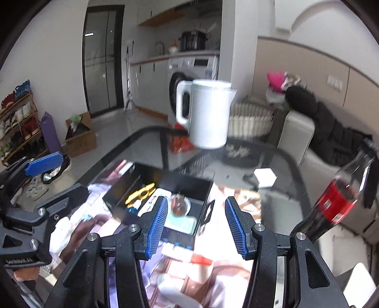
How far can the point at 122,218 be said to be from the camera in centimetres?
23.4

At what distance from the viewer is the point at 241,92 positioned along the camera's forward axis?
123.2 cm

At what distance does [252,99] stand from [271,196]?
1.107 metres

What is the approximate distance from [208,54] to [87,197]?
53.23 inches

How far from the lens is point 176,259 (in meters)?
0.210

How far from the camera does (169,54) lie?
1.262 meters

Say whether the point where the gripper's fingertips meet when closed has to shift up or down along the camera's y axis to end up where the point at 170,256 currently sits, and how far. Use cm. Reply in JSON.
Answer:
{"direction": "down", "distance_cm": 11.7}

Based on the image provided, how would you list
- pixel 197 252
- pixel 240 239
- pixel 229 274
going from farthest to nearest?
pixel 197 252
pixel 229 274
pixel 240 239

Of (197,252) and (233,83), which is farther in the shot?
(233,83)

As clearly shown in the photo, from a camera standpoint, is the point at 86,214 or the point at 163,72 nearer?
the point at 86,214

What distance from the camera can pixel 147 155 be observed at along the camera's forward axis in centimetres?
46.5

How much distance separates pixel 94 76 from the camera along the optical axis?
1562 millimetres

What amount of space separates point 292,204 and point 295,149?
541 mm

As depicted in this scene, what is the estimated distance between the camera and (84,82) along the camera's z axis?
4.852 ft

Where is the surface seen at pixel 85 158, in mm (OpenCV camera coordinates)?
(-1116, -54, 1148)

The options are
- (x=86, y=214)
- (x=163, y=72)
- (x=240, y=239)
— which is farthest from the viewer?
(x=163, y=72)

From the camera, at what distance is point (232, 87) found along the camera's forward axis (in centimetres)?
108.7

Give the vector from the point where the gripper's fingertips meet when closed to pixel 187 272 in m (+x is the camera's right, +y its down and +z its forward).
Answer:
(-0.015, 0.143, 0.062)

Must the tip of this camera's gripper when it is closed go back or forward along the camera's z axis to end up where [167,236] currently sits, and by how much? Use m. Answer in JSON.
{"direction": "forward", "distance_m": 0.083}

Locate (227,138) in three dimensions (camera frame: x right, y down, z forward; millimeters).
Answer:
(125, -102, 572)

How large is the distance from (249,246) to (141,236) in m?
0.060

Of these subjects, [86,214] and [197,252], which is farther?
[86,214]

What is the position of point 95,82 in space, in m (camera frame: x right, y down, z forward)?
(-1.606, -1.314, 1.629)

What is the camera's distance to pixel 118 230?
0.240 meters

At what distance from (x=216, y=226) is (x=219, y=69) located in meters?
1.200

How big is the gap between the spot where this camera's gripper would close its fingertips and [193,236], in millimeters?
83

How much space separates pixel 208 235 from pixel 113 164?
349 millimetres
